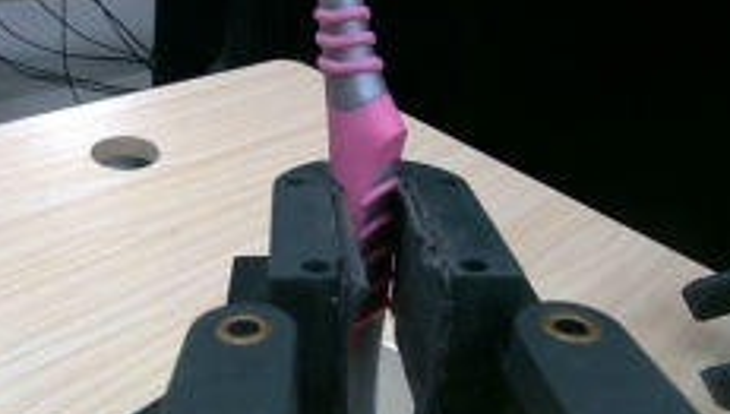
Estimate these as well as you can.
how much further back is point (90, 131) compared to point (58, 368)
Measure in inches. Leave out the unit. 7.4
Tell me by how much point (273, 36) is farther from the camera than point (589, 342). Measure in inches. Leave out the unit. 54.2
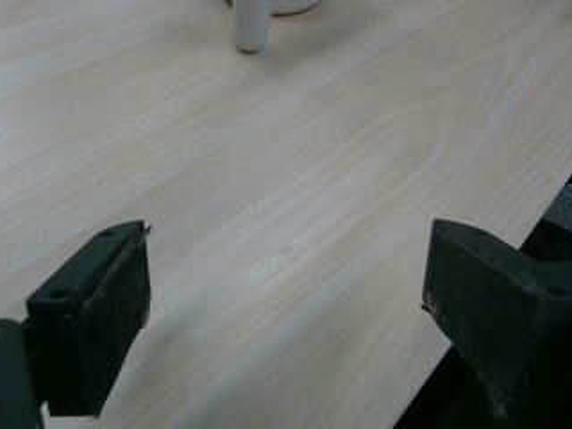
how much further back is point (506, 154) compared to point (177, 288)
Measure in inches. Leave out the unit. 2.5
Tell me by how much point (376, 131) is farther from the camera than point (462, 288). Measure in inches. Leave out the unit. 3.7
